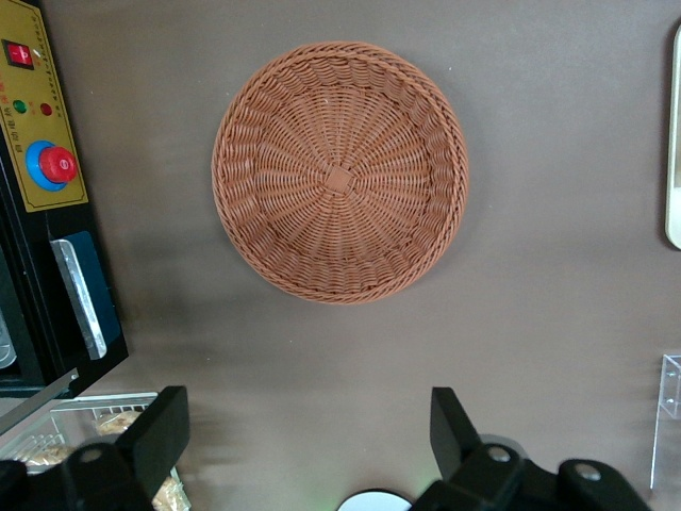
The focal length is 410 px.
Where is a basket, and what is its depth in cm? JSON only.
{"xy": [342, 160], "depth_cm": 49.7}
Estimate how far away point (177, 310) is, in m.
0.606
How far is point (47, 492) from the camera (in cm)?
9.9
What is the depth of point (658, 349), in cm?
53.4
